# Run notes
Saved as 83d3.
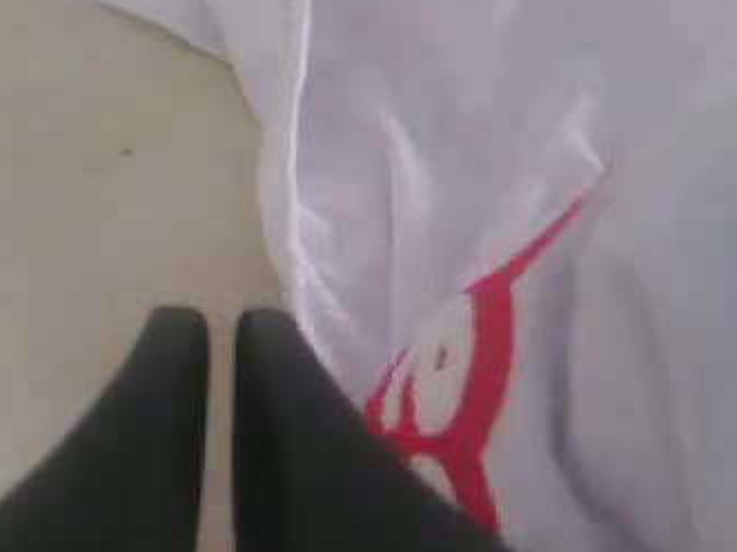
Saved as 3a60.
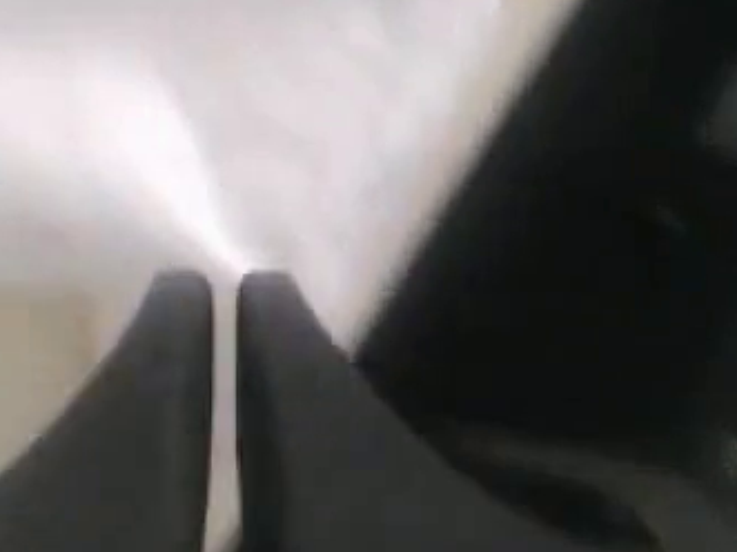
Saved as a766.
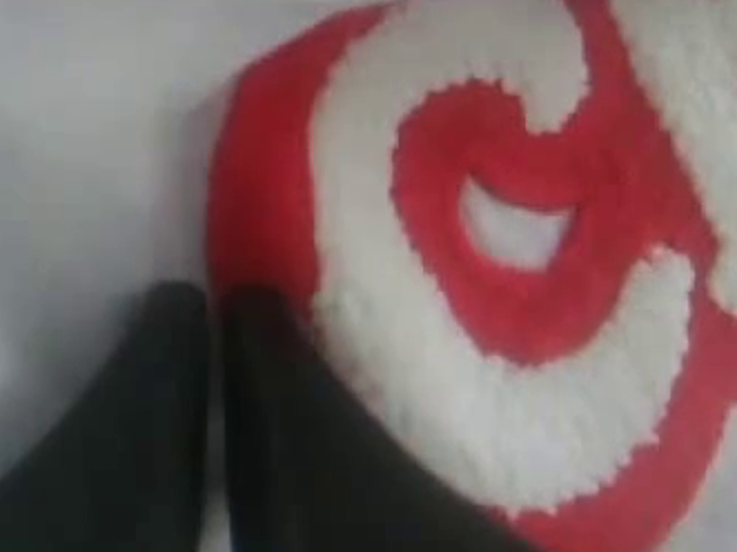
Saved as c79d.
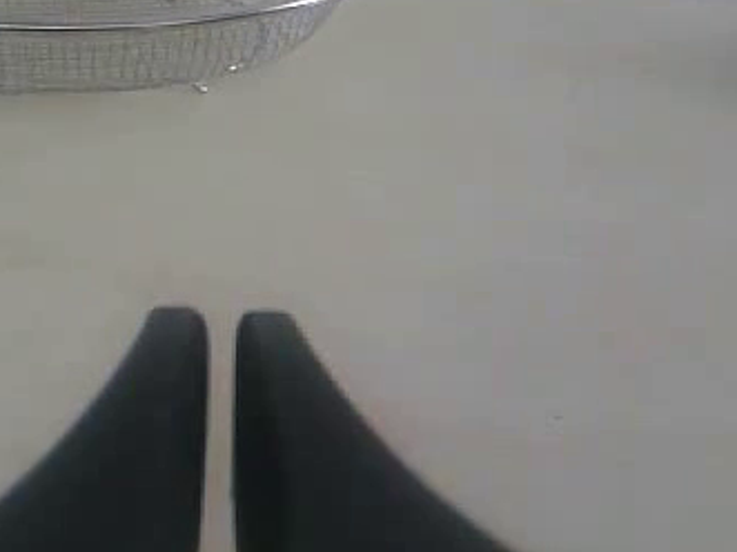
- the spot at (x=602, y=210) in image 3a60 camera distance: 27 cm
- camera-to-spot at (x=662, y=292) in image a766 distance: 16 cm
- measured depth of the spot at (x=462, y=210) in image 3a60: 24 cm
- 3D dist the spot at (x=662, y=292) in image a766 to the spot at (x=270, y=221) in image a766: 6 cm
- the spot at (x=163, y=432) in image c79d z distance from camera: 9 cm
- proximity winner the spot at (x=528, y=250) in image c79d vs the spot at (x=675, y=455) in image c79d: the spot at (x=675, y=455) in image c79d
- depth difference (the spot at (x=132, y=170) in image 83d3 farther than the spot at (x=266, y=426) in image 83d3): 26 cm
